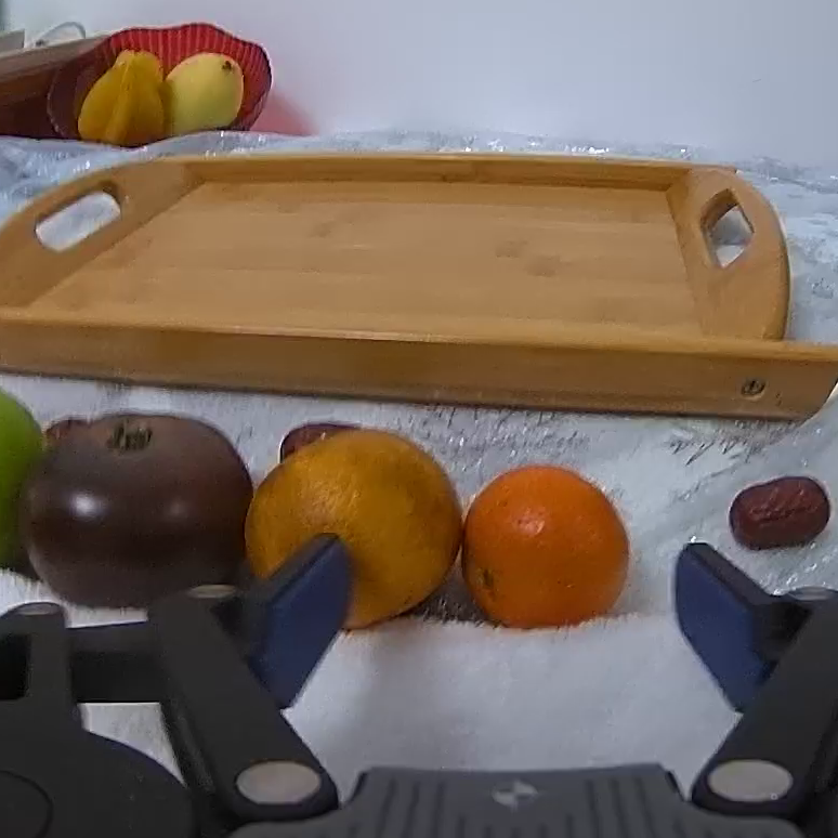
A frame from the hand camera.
If the gripper fingers can only open to 0.02 m, is the orange at pixel column 541, row 544 narrow enough to fit between them? no
To land on the bamboo tray at pixel column 452, row 279, should the orange at pixel column 541, row 544 move up or down on screen? up
What depth direction, closer to the camera or farther from it, takes the orange at pixel column 541, row 544 to the bamboo tray at pixel column 452, row 279? farther
